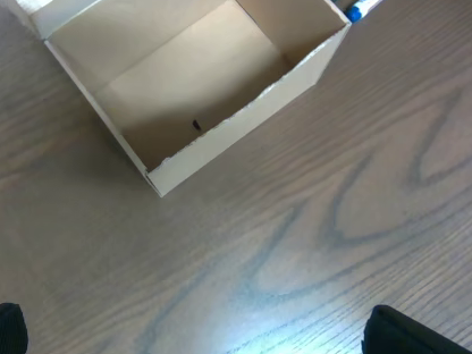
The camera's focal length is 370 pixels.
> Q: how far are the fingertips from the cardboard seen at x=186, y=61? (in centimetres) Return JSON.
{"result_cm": 33.1}
